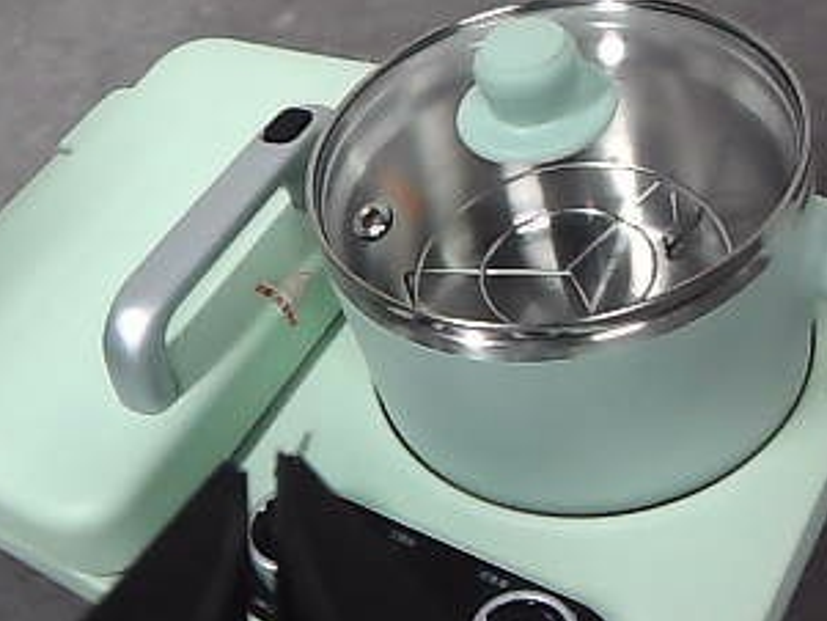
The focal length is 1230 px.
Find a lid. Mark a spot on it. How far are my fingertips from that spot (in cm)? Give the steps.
Where the fingertips would meet: at (265, 502), depth: about 12.3 cm
Lid: at (567, 168), depth: about 39.5 cm
Forward = object depth - fingertip depth = 39.5 - 12.3 = 27.2 cm
Right of the fingertips: about 9.8 cm
Down from the fingertips: about -4.1 cm
Straight-line distance = sqrt(forward^2 + right^2 + down^2) = sqrt(27.2^2 + 9.8^2 + (-4.1)^2) = 29.2 cm
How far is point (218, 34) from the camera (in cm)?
78.2
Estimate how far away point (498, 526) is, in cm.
40.5
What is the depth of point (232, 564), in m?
0.100
